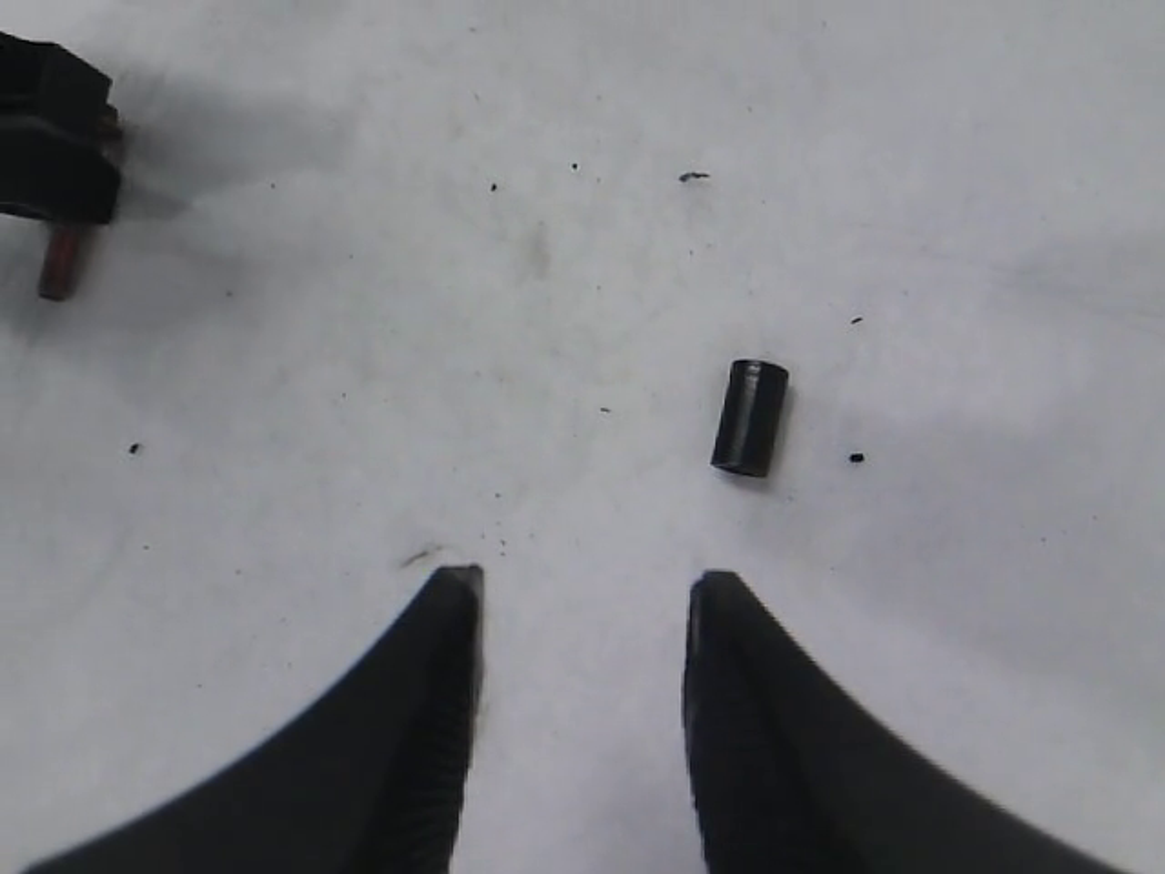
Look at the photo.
<question>What length does the short black sleeve at x=750, y=417 have? A rough figure will do. Reply in plain English.</question>
<answer>The physical length of the short black sleeve at x=750, y=417 comes to roughly 4 cm.</answer>
<question>Before the grasp: does the short black sleeve at x=750, y=417 fit within a 0.8 cm grip aperture?</question>
<answer>nope</answer>
<question>Compute the depth of the short black sleeve at x=750, y=417 in camera coordinates. A rough figure will do. Reply in plain English.</question>
<answer>Along the camera's viewing axis, the short black sleeve at x=750, y=417 is 28 cm out.</answer>
